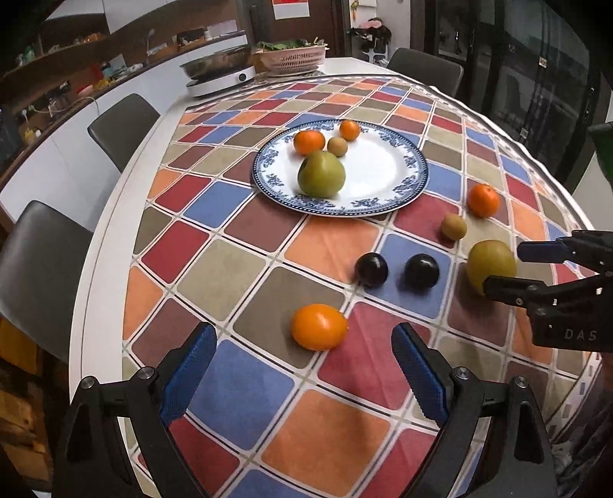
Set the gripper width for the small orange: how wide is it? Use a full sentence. The real width of the small orange is roughly 3.8 centimetres.
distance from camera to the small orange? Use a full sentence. The distance from the camera to the small orange is 14.5 centimetres.
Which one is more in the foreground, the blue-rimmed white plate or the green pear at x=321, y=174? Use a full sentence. Between the blue-rimmed white plate and the green pear at x=321, y=174, the one closer to the camera is the green pear.
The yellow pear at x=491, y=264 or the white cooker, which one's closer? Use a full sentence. Between the white cooker and the yellow pear at x=491, y=264, the lens is nearest to the yellow pear.
